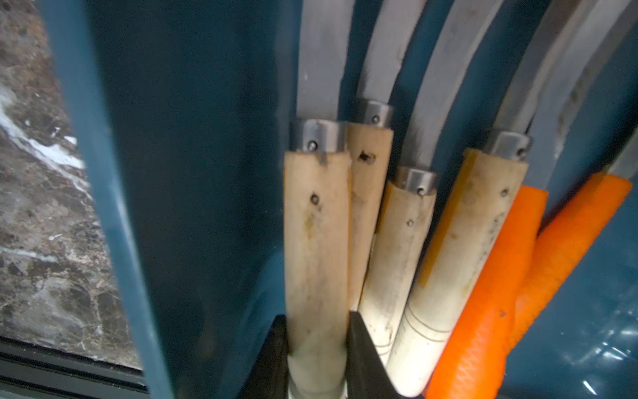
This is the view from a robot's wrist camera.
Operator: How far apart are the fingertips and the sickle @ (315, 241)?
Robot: 4.9cm.
